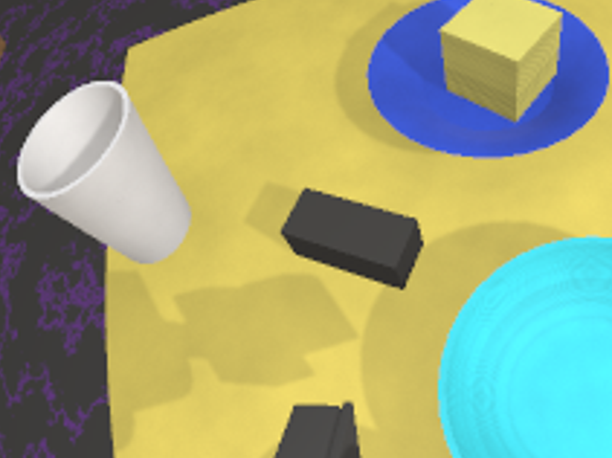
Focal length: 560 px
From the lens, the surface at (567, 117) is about 269 millimeters away.
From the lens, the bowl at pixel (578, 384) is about 213 millimeters away.
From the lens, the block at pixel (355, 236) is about 259 millimeters away.
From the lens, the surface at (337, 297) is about 274 millimeters away.
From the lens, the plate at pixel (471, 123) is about 297 millimeters away.
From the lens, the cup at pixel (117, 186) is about 258 millimeters away.
